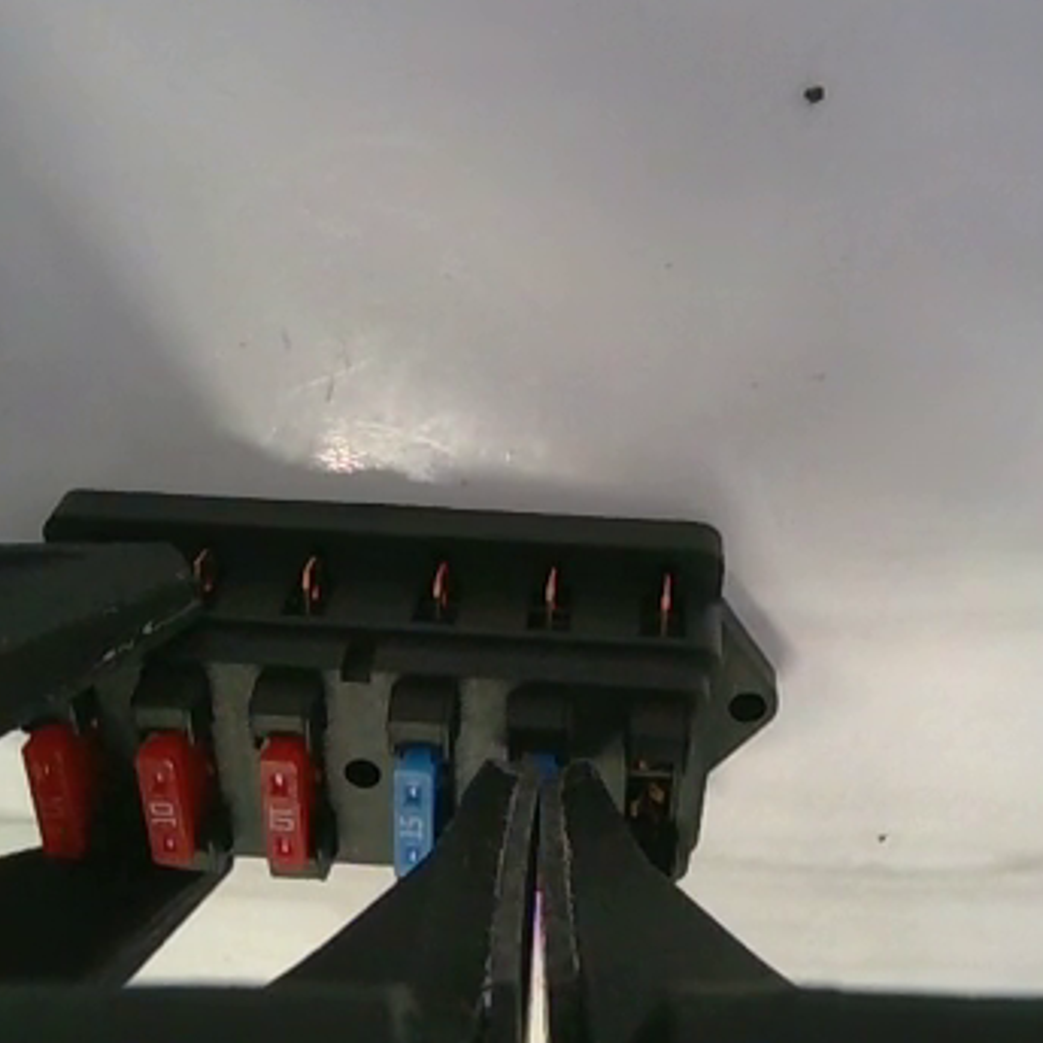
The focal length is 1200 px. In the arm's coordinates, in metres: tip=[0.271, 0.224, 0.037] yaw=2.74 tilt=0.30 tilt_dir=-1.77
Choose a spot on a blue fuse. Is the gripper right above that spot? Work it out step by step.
Blue fuse: pixel (416, 801)
Going straight down, the gripper lands at: (520, 747)
Offset right in the picture ≈ -0.012 m
Offset up in the picture ≈ -0.004 m
Picture right, in the arm's axes = (cos(yaw), sin(yaw)) = (cos(2.74), sin(2.74)) = (-0.920, 0.391)
Picture up, in the arm's axes = (-sin(yaw), cos(yaw)) = (-0.391, -0.920)
Move = offset right × picture right + offset up × picture up = -0.012 × (-0.920, 0.391) + (-0.004) × (-0.391, -0.920) = (0.013, -0.001) m
New position = tip + move = (0.271, 0.224) + (0.013, -0.001) = (0.284, 0.223) m
Length of the move = √(0.013² + (-0.001)²) = 0.013 m
Lined up (within 0.02 m)? 0.013 < 0.02, so yes
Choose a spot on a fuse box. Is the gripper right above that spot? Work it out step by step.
Fuse box: pixel (383, 559)
Going straight down, the gripper lands at: (520, 747)
Offset right in the picture ≈ -0.019 m
Offset up in the picture ≈ 0.017 m
Picture right, in the arm's axes = (cos(yaw), sin(yaw)) = (cos(2.74), sin(2.74)) = (-0.920, 0.391)
Picture up, in the arm's axes = (-sin(yaw), cos(yaw)) = (-0.391, -0.920)
Move = offset right × picture right + offset up × picture up = -0.019 × (-0.920, 0.391) + 0.017 × (-0.391, -0.920) = (0.011, -0.023) m
New position = tip + move = (0.271, 0.224) + (0.011, -0.023) = (0.282, 0.201) m
Length of the move = √(0.011² + (-0.023)²) = 0.025 m
Lined up (within 0.02 m)? 0.025 ≥ 0.02, so no
